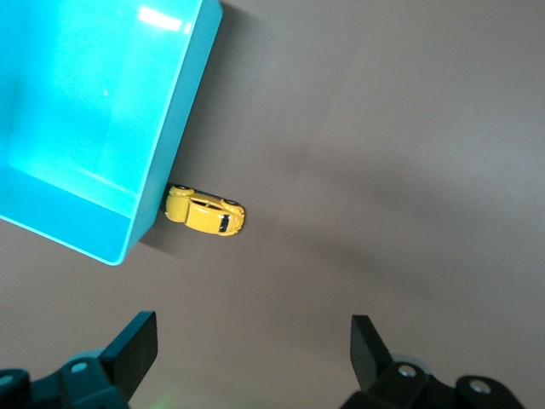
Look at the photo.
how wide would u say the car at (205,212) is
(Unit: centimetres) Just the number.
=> 5.0
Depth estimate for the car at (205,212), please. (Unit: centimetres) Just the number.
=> 42.0
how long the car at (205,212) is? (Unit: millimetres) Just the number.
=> 107
